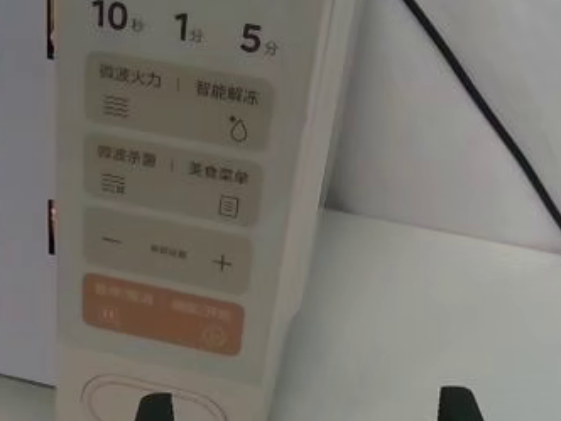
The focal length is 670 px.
camera-nearest of the surface at (169, 366) and the surface at (316, 78)	surface at (316, 78)
sensor-to-surface at (59, 56) distance (millimetres)	210
the surface at (484, 71) depth estimate (millimetres)	459
the surface at (222, 39) camera range (millimetres)	199
the surface at (546, 19) ↔ the surface at (484, 71) distance (millimetres)	52
the surface at (421, 93) camera depth (millimetres)	474
